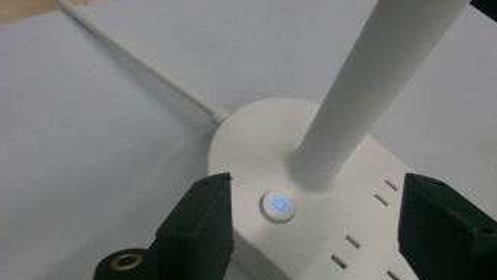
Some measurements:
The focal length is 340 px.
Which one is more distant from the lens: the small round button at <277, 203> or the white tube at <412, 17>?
small round button
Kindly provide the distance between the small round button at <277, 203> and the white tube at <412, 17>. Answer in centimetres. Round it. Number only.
9
